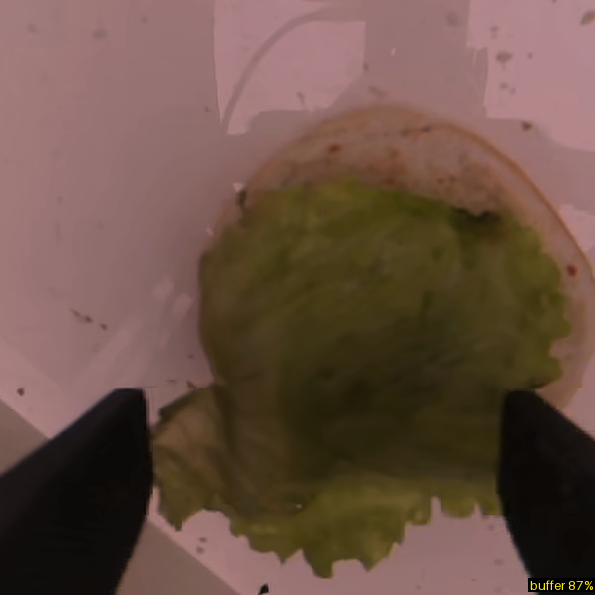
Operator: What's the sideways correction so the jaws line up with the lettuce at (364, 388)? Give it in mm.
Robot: Right by 7 millimetres.
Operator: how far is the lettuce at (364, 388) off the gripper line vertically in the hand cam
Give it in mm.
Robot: Up by 7 millimetres.
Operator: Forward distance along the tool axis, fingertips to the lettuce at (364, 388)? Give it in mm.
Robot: 7 millimetres.
